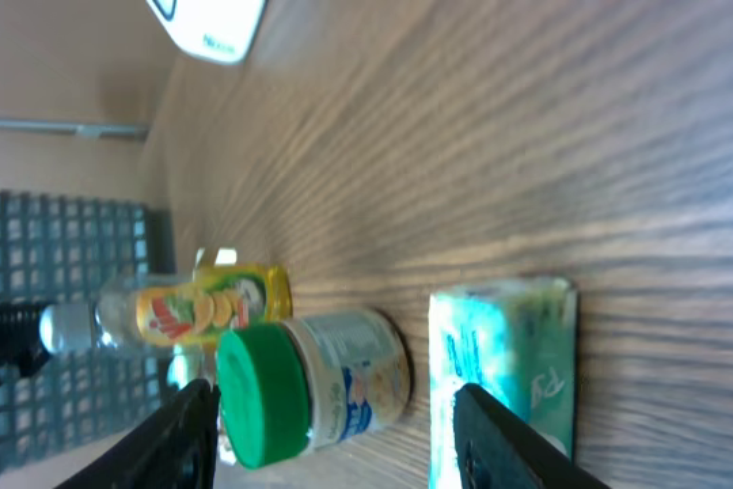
Would the gripper still be short of the teal packet after advancing 0.02 m in the direction it points? yes
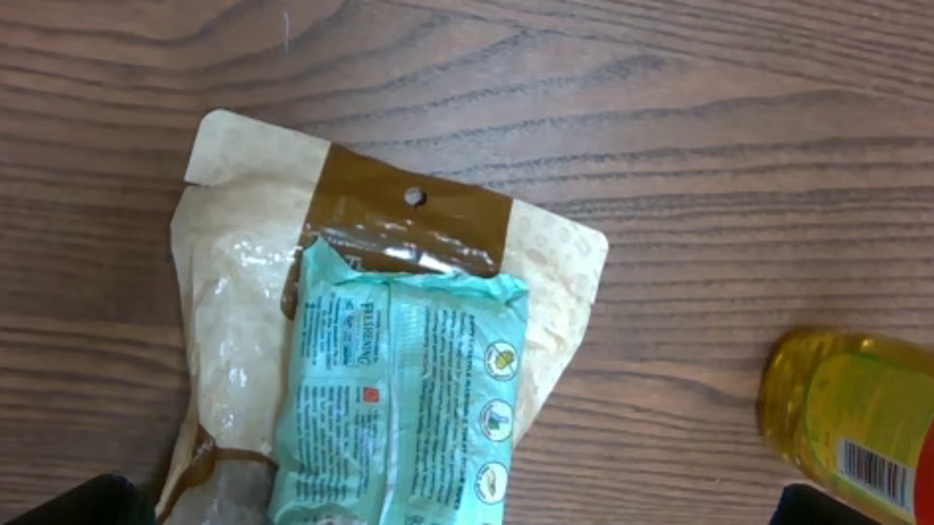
Would the gripper still be short of the yellow bottle after advancing 0.07 m in the direction it points? yes
